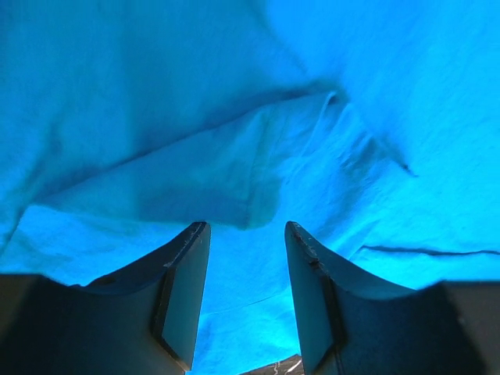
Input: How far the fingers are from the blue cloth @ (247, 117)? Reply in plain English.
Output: 2.1 inches from the fingertips.
